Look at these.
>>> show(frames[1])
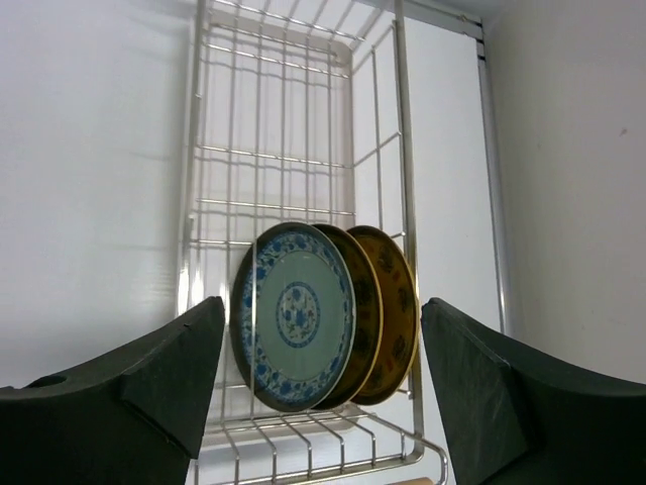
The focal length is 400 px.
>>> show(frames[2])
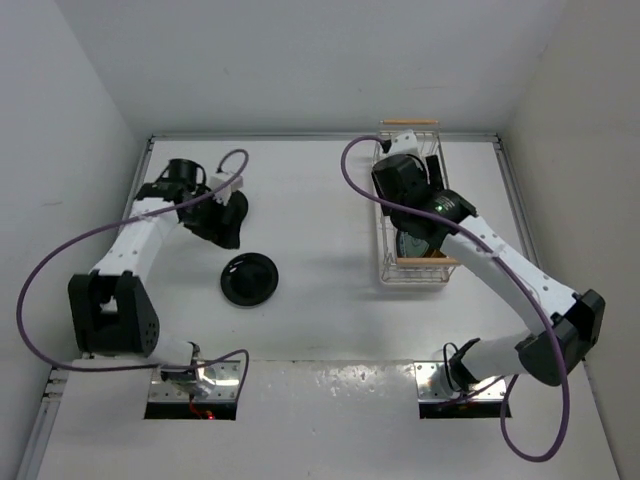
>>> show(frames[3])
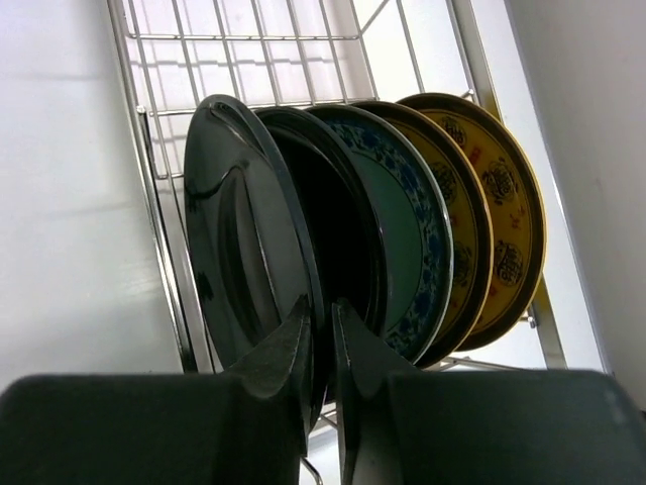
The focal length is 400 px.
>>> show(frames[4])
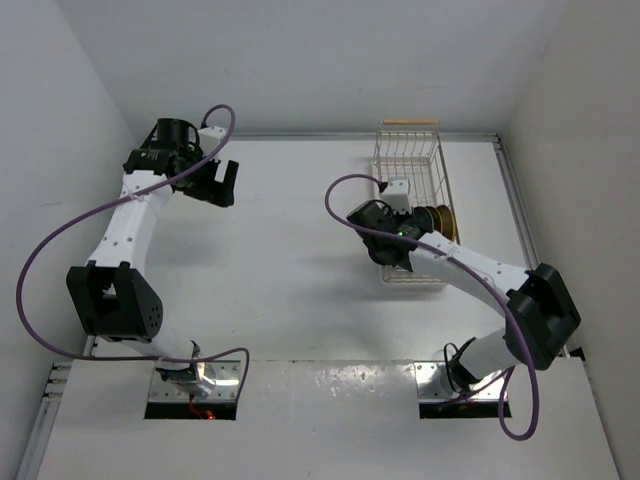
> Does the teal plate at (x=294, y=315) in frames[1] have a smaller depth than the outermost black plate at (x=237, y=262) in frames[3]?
no
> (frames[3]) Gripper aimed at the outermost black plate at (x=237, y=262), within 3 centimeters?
no
